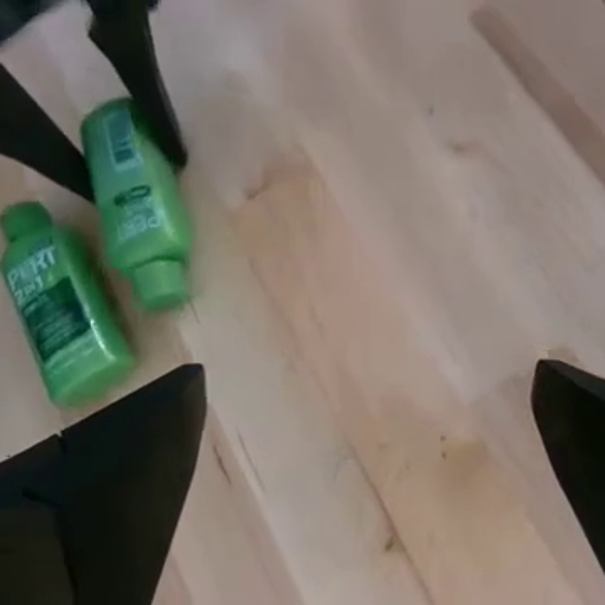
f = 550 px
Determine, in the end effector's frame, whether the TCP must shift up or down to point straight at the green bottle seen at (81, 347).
Down.
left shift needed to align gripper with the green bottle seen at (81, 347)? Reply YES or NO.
YES.
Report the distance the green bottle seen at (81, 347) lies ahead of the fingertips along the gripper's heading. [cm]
~11.1 cm.
